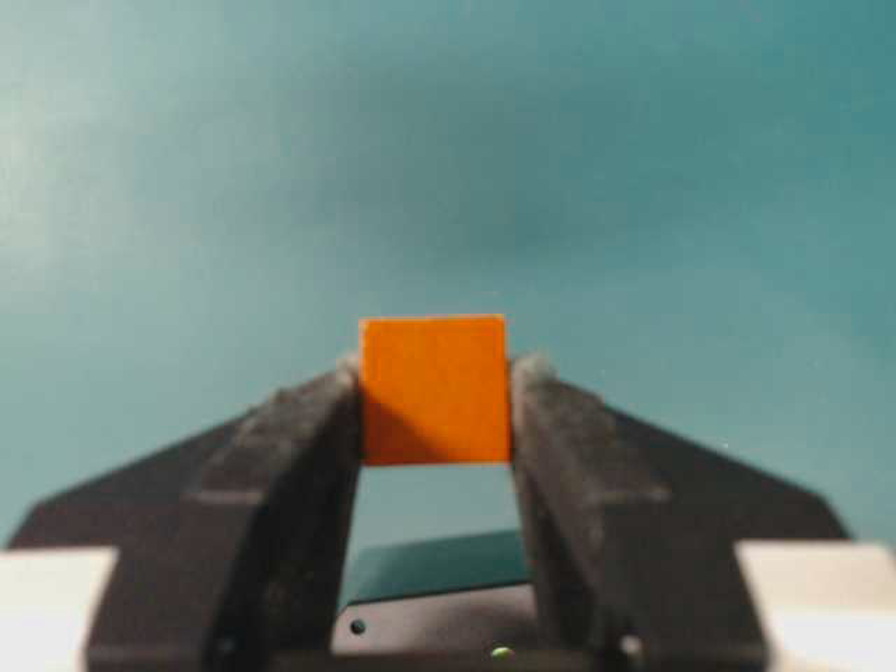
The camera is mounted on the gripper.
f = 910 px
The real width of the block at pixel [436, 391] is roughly 2.4 cm.
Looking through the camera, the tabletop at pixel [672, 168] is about 32.1 cm away.
